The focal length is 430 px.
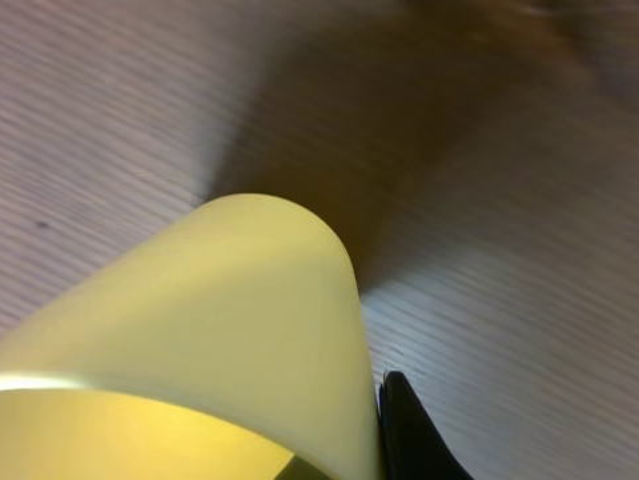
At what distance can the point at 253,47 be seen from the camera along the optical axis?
0.120 m

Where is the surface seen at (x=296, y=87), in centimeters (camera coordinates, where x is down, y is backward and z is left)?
(-4.3, -12.2, 0.6)

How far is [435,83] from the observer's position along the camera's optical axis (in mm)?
113

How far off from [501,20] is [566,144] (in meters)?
0.037

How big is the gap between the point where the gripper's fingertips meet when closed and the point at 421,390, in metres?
0.069

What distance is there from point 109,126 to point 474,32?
0.110 metres

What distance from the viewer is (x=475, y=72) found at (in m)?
0.110

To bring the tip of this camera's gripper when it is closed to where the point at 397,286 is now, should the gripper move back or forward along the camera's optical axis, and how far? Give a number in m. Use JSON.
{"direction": "forward", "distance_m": 0.045}

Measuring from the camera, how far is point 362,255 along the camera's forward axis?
0.453 feet

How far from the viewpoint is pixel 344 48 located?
115mm

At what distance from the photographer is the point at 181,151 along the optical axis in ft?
0.452

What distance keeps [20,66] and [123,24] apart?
0.037 metres

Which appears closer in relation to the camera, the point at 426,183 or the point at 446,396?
the point at 426,183

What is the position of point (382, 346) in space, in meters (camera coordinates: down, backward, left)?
(0.037, -0.150, -0.022)

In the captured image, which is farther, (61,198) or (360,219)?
(61,198)

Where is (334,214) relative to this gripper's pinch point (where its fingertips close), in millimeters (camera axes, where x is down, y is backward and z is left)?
(-42, -40, 4)

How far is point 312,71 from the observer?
4.69 inches

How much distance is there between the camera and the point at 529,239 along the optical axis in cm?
12.4

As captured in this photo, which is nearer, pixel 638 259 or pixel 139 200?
pixel 638 259

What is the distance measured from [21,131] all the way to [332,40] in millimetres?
105

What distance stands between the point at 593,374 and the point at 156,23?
0.568 feet

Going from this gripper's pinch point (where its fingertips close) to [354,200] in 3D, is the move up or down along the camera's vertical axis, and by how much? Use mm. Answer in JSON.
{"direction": "up", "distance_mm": 46}

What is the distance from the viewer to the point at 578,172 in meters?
0.113

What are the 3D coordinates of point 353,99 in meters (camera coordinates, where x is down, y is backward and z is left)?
(-0.039, -0.120, -0.010)

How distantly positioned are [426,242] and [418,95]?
1.71 inches
